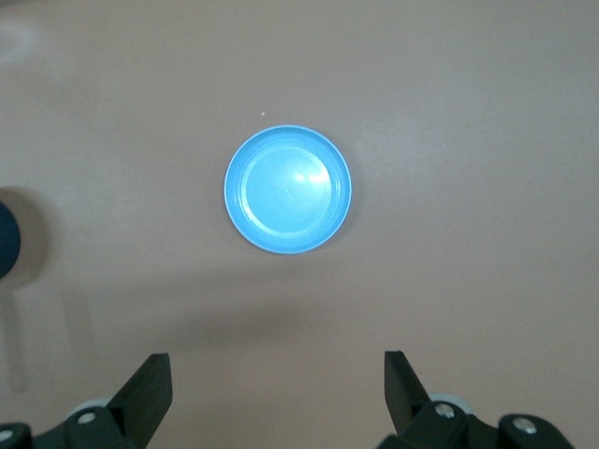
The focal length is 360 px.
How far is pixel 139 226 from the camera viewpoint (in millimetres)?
597

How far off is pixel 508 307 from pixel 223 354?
468 mm

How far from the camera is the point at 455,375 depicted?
0.580 m

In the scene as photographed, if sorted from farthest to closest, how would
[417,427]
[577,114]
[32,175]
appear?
[32,175]
[577,114]
[417,427]

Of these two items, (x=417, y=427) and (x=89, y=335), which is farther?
(x=89, y=335)

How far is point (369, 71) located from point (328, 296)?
1.187 ft

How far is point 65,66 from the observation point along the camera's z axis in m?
0.589

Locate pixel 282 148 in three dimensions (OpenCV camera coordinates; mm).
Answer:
(-31, -122, 568)

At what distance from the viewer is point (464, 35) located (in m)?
0.551

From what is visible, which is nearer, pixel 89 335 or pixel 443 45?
pixel 443 45

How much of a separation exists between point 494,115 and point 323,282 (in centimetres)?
37.3

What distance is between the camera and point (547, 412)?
0.575 meters

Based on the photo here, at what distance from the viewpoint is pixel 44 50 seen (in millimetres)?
589

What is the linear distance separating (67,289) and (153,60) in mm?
409

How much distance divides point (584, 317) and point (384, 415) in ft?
1.158

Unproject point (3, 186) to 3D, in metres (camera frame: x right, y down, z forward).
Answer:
(-0.505, -0.067, 0.607)

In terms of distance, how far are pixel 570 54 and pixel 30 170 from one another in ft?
2.885

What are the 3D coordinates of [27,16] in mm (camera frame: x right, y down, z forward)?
(-446, -342, 586)

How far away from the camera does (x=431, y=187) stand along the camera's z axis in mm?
567

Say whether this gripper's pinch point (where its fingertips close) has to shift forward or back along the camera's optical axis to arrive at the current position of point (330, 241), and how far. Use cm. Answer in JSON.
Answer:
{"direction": "forward", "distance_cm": 41.6}

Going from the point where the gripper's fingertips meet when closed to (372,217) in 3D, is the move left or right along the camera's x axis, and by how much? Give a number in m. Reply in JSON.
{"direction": "right", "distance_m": 0.122}

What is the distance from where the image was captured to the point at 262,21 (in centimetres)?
56.7

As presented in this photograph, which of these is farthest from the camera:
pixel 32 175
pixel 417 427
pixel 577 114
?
pixel 32 175

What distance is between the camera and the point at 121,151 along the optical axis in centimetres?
59.2

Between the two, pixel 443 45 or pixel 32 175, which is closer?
pixel 443 45

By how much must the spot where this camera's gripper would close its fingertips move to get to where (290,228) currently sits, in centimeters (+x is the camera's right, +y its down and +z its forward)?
(-0.7, -5.5, 40.9)

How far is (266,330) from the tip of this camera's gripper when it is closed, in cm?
44.7
